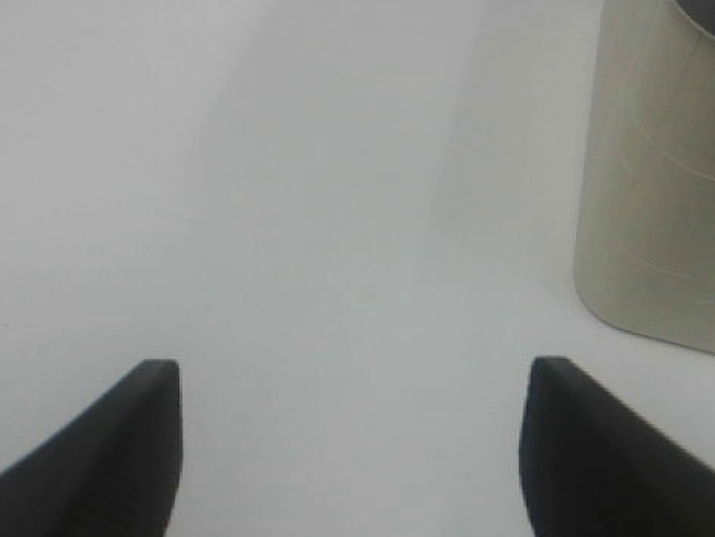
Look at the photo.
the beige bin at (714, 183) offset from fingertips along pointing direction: 18.7cm
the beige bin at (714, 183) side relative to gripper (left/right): right
